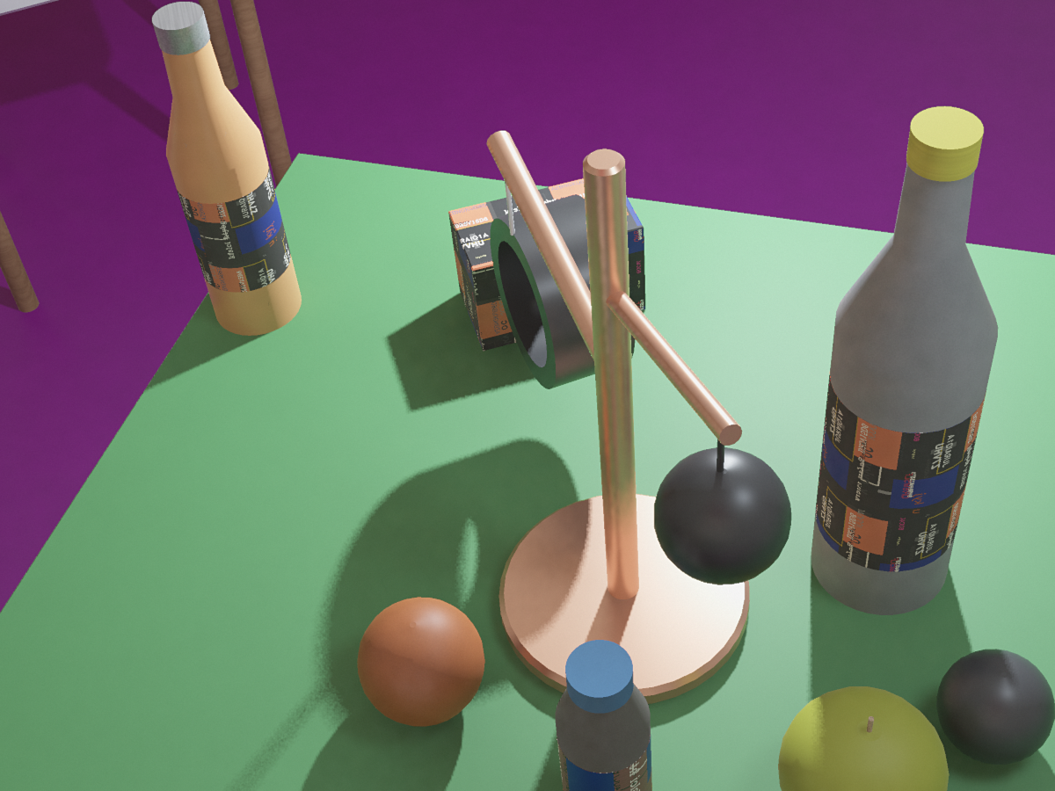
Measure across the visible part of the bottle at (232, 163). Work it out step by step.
Real span ≈ 5.8 cm
Endpoints: (175, 181), (265, 154)
Apparent span = √((265 − 175)² + (181 − 154)²) = 94 px
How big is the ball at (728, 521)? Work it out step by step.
Real span ≈ 5.5 cm
Endpoints: (673, 467), (771, 564)
Apparent span = √((771 − 673)² + (564 − 467)²) = 138 px
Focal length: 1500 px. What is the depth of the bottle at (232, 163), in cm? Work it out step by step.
Distance = focal length × real span ÷ apparent span = 1500 × 5.8 ÷ 94 = 92.6 cm
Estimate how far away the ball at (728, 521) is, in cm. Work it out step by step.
Distance = focal length × real span ÷ apparent span = 1500 × 5.5 ÷ 138 = 59.8 cm
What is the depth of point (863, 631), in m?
0.818
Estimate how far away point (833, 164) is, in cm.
211.7
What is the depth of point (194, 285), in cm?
204.0
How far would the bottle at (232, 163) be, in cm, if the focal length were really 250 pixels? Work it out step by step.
Distance = focal length × real span ÷ apparent span = 250 × 5.8 ÷ 94 = 15.4 cm
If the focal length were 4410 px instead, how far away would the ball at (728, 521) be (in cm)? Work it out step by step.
Distance = focal length × real span ÷ apparent span = 4410 × 5.5 ÷ 138 = 175.8 cm
